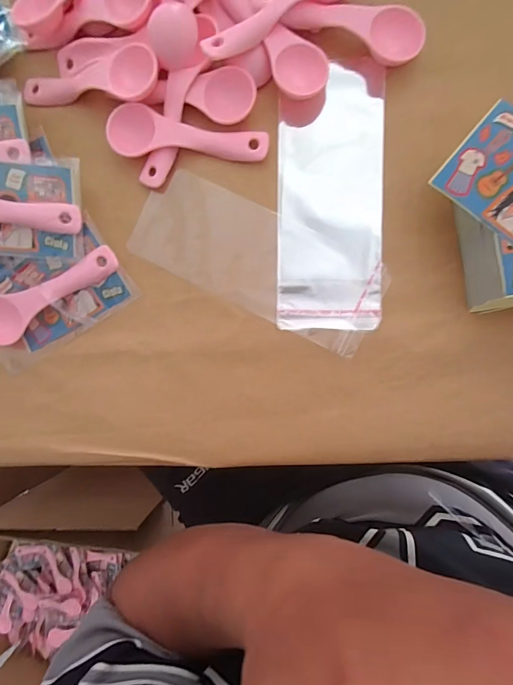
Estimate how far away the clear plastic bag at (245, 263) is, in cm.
25.3
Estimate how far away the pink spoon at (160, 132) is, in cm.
25.3
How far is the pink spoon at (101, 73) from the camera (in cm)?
25.7
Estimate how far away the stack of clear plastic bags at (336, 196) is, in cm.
25.3
